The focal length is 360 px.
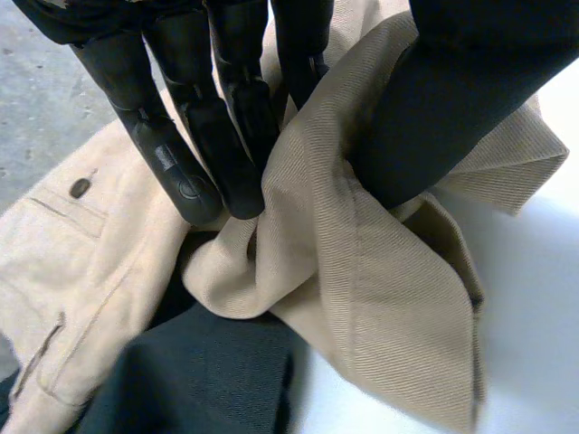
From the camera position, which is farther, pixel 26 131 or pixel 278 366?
pixel 26 131

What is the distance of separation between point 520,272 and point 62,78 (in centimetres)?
48.2

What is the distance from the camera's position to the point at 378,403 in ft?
0.402

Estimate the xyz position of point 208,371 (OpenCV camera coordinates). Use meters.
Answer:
(-0.033, 0.062, 0.144)

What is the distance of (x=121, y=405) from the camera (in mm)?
148

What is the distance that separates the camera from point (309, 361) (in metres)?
0.148

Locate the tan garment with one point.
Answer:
[362, 272]

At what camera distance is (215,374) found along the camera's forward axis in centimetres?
14.3

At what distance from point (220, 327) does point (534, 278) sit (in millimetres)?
117

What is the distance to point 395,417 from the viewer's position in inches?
4.57

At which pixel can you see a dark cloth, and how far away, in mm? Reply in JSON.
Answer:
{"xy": [199, 381], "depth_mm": 144}

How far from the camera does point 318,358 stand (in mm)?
146

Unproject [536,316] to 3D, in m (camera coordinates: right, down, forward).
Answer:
(0.074, 0.029, 0.106)

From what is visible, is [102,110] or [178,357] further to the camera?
[102,110]

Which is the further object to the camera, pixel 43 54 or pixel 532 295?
pixel 43 54

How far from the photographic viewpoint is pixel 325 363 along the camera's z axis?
0.469 ft

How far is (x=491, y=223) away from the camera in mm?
125

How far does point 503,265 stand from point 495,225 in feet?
0.049
